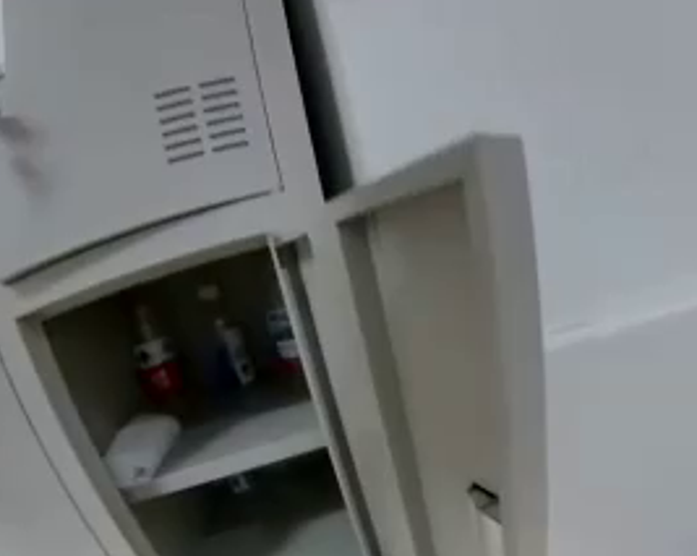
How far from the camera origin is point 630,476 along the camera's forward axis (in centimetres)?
34.5

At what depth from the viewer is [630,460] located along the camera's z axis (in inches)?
13.52

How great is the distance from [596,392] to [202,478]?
1.438ft

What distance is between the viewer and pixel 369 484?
1.156 feet

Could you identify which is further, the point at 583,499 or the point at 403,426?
the point at 583,499

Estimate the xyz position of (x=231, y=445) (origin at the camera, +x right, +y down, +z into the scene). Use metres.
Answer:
(-0.145, 0.190, 0.437)

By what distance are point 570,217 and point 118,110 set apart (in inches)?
15.44

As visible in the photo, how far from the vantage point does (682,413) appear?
1.147ft

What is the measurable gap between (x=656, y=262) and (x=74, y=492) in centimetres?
64.5

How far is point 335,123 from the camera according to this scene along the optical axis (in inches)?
13.39

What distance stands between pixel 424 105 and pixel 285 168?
0.12 meters

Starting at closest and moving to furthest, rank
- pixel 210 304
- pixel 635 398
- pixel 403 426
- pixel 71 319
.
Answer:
pixel 403 426 < pixel 635 398 < pixel 71 319 < pixel 210 304

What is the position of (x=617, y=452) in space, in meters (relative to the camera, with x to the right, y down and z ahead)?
(0.293, 0.175, 0.339)

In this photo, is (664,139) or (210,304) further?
(210,304)

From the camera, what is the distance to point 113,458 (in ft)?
1.33

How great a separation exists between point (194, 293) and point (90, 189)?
37.7cm

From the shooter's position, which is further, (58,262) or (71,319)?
(71,319)

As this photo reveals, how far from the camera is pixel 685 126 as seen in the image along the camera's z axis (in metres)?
0.34

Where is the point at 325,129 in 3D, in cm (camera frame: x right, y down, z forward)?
(-2.1, -12.9, 35.6)

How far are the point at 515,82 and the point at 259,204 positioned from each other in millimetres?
236

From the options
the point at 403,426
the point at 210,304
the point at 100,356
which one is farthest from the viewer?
the point at 210,304

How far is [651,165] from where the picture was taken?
1.127ft

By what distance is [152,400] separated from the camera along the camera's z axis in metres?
0.61
